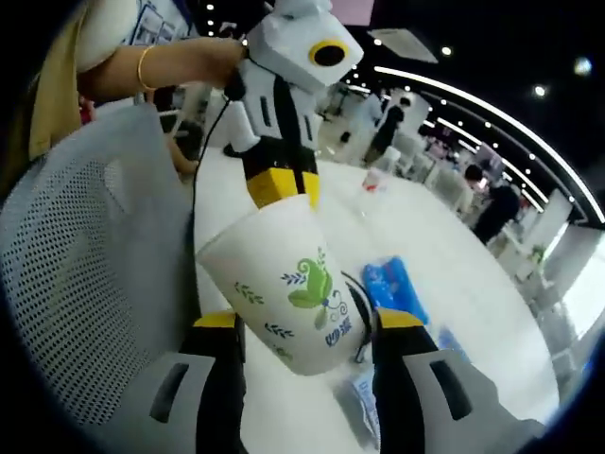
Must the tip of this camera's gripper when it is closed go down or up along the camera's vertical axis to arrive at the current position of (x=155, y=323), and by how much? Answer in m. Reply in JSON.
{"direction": "down", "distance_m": 0.029}

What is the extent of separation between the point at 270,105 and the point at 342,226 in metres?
0.317

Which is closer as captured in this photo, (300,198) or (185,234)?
(300,198)

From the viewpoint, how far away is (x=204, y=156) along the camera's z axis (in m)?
0.452

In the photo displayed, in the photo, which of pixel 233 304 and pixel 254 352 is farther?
pixel 254 352

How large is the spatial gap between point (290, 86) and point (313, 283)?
14.6 centimetres

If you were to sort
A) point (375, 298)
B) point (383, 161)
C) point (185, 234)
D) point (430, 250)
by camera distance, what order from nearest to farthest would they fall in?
point (185, 234) → point (375, 298) → point (383, 161) → point (430, 250)

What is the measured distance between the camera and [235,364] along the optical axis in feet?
0.206

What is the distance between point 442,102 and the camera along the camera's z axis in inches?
142.32

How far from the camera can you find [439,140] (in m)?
2.696

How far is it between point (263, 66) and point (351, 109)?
5.389 m

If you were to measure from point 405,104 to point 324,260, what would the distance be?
3.800 meters

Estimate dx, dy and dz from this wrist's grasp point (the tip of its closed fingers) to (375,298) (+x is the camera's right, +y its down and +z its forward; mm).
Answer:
(91, 55, 142)

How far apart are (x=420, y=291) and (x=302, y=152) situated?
1.110 feet

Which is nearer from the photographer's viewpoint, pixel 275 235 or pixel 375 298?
pixel 275 235

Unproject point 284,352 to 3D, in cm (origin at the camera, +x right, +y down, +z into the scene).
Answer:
(-1.1, 6.0, 7.9)

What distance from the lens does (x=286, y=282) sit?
7.6cm

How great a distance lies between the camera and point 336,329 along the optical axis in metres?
0.081

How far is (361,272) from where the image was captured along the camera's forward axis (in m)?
0.317

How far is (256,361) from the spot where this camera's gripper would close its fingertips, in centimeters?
11.0

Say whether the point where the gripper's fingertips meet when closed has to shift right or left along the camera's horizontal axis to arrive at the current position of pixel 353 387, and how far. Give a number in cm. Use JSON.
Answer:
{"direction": "right", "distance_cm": 3.6}

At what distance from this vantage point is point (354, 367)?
0.184 metres

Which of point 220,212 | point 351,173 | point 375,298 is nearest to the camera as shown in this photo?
point 375,298

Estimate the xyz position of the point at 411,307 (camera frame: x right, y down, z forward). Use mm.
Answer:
(155, 125, 248)

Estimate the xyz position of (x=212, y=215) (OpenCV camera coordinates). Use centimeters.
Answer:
(-15.5, -1.4, 30.4)

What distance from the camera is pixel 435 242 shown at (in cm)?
51.4
